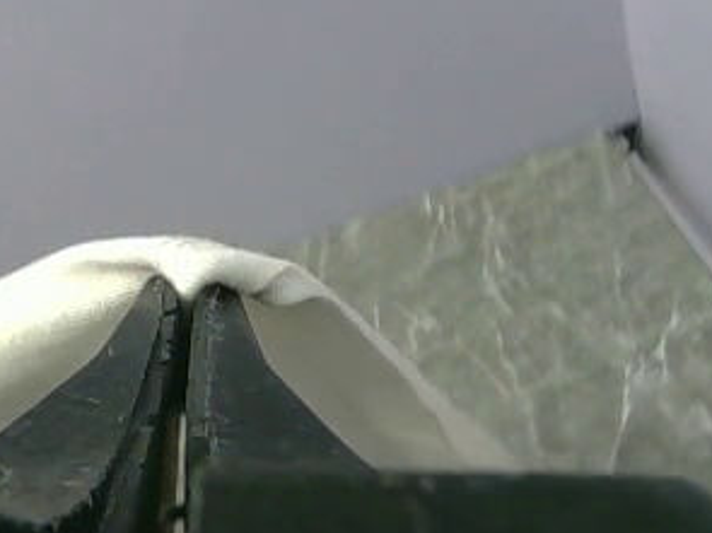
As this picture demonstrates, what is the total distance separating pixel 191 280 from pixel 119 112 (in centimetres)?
64.6

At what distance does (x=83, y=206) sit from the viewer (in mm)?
803

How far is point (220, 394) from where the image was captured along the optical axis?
0.095 metres

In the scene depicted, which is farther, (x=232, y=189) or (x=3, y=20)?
(x=232, y=189)

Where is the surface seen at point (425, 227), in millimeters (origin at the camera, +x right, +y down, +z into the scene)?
(59, -35, 850)

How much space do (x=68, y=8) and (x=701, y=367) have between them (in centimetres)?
51.7

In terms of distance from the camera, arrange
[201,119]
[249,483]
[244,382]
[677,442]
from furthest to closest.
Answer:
1. [201,119]
2. [677,442]
3. [244,382]
4. [249,483]

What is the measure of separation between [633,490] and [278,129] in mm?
774

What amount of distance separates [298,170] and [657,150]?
1.038 ft

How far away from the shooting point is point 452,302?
789 mm

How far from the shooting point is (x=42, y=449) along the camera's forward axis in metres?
0.079

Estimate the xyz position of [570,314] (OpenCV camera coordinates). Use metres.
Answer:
(0.159, 0.035, 0.752)

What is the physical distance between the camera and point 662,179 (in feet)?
2.894

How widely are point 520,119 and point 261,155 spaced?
0.752 ft

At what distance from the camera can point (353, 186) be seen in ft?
2.816

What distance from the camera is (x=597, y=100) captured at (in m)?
0.856

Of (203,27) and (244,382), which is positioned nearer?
(244,382)

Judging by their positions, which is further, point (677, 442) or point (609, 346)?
point (609, 346)

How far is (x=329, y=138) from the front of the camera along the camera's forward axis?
81.7 cm

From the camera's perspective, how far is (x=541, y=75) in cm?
82.5

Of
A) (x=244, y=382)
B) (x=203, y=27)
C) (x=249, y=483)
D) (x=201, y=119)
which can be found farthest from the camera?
(x=201, y=119)

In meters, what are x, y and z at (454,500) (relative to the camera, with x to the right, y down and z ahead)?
(0.003, 0.008, 0.035)

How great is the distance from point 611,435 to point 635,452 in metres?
0.019
